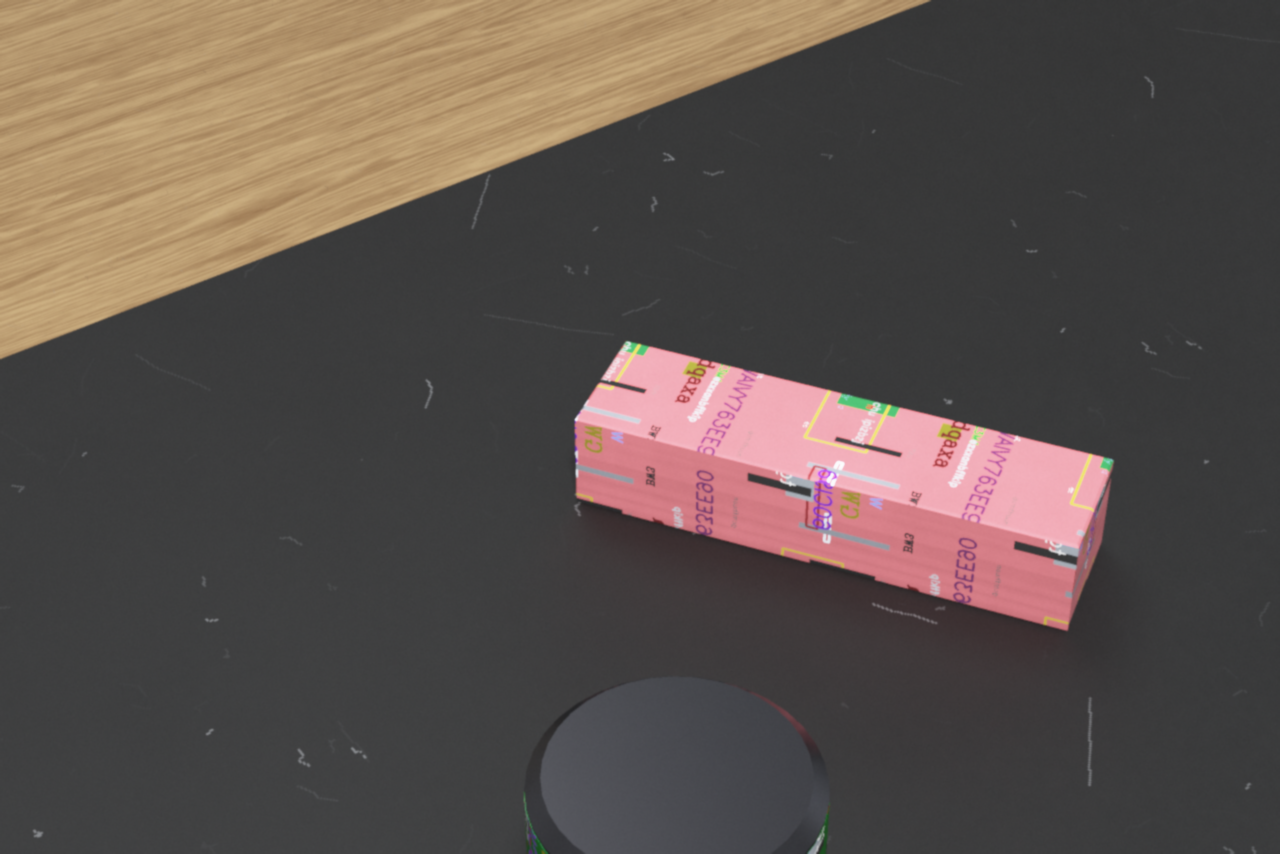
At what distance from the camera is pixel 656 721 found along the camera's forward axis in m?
0.64

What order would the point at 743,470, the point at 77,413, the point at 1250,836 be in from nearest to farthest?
1. the point at 1250,836
2. the point at 743,470
3. the point at 77,413

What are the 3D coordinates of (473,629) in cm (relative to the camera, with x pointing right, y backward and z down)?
(-5.3, -81.9, 6.4)

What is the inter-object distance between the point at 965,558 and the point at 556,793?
234 millimetres

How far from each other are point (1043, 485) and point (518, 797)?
0.19 m

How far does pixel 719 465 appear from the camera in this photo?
83.0cm

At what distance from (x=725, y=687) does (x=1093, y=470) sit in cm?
21.9

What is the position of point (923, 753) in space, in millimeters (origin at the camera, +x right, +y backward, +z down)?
(85, -778, 98)

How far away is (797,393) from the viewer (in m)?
0.85

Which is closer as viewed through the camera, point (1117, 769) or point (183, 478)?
point (1117, 769)

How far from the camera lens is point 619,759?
0.63 m

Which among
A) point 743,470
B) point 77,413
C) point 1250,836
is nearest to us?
point 1250,836

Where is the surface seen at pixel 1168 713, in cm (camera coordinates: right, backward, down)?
(16.1, -79.0, 8.7)

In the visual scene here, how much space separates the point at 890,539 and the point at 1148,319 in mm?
176

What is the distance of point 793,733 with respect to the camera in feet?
2.08

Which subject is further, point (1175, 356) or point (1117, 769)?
point (1175, 356)

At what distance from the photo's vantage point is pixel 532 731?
78.5 centimetres

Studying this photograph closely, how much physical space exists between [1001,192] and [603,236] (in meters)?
0.16

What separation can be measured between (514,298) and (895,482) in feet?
0.64

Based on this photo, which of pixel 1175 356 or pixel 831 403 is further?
pixel 1175 356

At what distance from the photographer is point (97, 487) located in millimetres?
872

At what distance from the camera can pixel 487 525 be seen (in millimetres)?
857

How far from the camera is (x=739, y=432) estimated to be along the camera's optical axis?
835 millimetres
